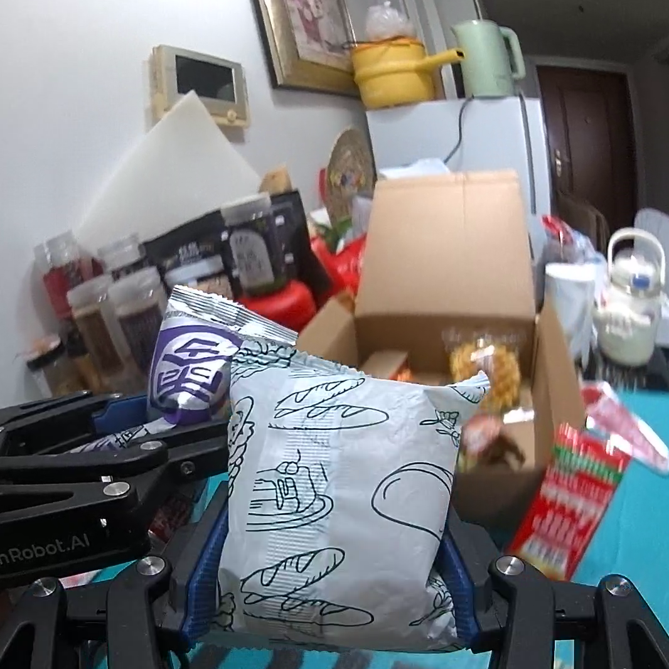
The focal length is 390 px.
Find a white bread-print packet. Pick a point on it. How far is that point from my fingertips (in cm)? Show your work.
Where the fingertips would meet: pixel (334, 492), depth ≈ 12.9 cm
White bread-print packet: pixel (339, 496), depth ≈ 8.4 cm
Ahead = object depth − fingertip depth = 8.4 − 12.9 = -4.5 cm
Right of the fingertips ≈ 0.1 cm
Down from the fingertips ≈ -1.2 cm
Total distance = √(ahead² + right² + down²) = √((-4.5)² + 0.1² + (-1.2)²) = 4.7 cm
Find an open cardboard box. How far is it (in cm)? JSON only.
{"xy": [452, 308], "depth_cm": 44.5}
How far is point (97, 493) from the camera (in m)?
0.075
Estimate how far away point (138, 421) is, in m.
0.161
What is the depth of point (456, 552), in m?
0.080
